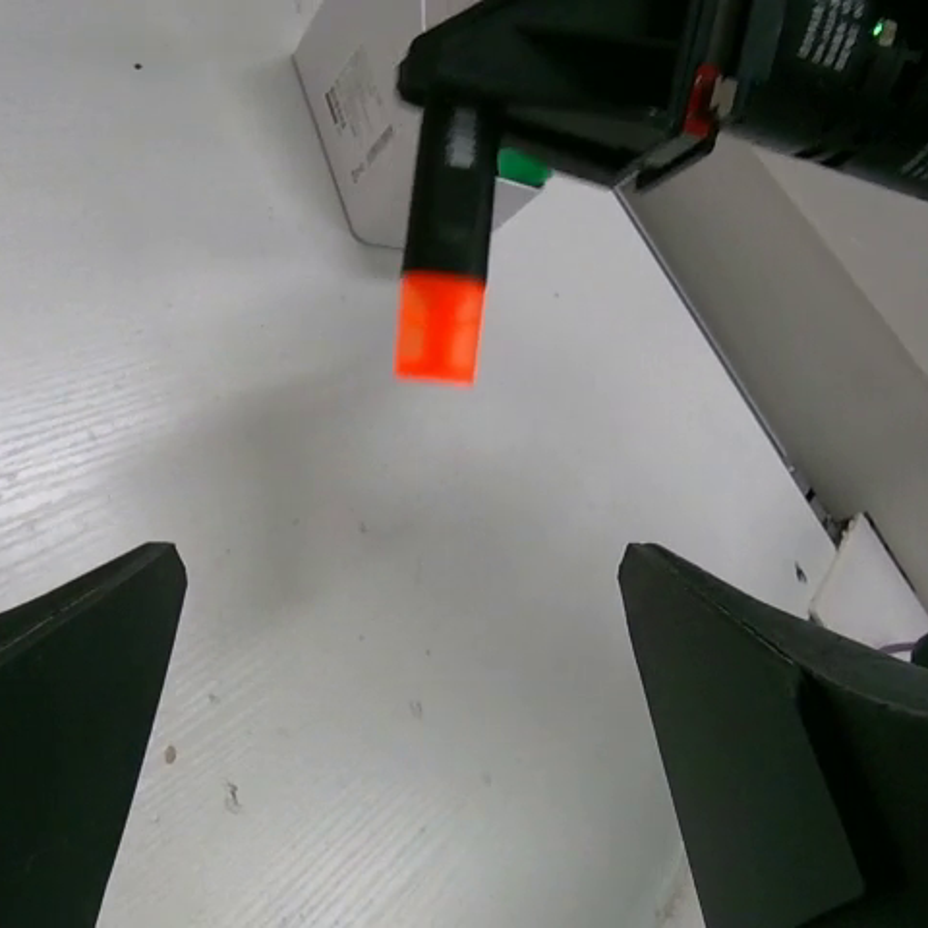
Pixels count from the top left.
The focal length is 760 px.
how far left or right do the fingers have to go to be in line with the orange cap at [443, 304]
right by 1 centimetre
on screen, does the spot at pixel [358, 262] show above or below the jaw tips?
above
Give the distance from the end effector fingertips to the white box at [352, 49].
36 centimetres
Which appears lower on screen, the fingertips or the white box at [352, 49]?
the fingertips
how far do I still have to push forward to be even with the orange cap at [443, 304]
10 centimetres
